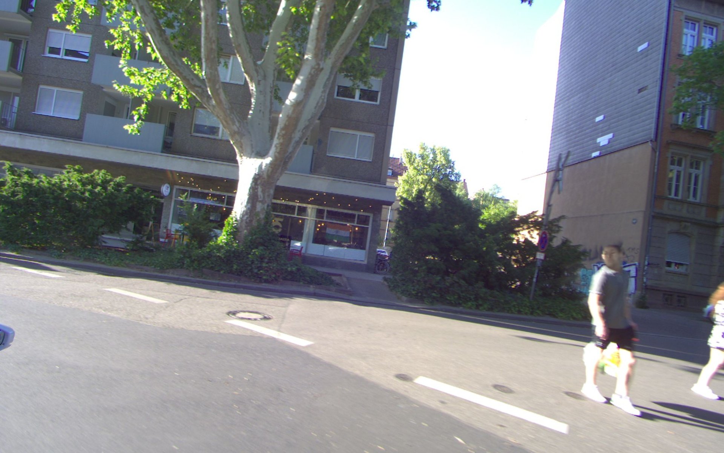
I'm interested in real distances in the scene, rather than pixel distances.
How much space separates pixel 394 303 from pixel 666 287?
17.1 m

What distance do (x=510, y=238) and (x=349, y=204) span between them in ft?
25.0

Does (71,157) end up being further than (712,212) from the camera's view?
No

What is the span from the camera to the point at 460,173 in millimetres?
60440

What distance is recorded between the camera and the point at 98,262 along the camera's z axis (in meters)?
9.93

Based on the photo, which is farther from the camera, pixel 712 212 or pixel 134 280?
pixel 712 212

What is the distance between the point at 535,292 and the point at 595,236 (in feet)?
45.7

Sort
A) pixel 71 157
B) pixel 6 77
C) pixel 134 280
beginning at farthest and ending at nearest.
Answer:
pixel 6 77 → pixel 71 157 → pixel 134 280

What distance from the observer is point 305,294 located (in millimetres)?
9565

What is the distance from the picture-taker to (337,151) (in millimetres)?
18451

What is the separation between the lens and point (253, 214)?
10315 mm

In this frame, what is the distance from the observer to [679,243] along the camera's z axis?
19373 mm

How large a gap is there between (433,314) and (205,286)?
5601mm

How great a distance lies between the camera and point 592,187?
897 inches

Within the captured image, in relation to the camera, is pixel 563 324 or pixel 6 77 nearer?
pixel 563 324

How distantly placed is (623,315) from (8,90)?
27.7 meters

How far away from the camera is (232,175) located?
16744 mm

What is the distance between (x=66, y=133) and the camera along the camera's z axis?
18.2 metres

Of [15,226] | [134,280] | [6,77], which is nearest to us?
[134,280]

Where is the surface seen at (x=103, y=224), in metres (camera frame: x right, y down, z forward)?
(-7.57, -0.35, 10.84)

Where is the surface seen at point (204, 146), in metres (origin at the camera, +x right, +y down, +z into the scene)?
(-7.81, -4.26, 18.22)

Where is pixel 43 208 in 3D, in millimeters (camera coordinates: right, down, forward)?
(-8536, -709, 9914)

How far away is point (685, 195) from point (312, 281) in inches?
802
